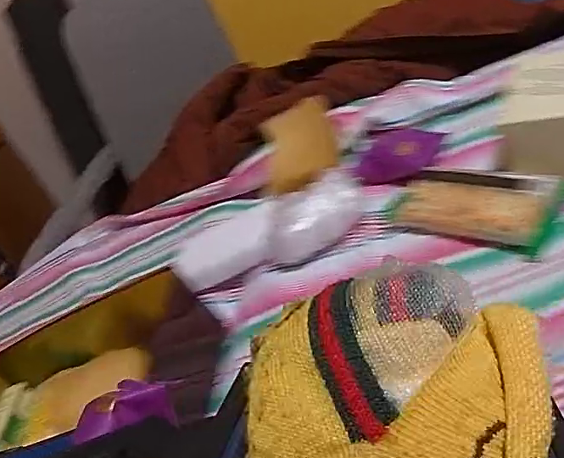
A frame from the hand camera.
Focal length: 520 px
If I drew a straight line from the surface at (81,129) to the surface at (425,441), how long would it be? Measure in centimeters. ~130.6 cm
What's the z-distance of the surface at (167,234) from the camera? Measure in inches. ~20.3 in
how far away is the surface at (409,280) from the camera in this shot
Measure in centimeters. ~9.4 cm
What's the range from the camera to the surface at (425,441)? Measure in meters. ~0.079 m
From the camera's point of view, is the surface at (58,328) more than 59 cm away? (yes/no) no
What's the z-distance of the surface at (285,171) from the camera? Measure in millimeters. ~389 mm
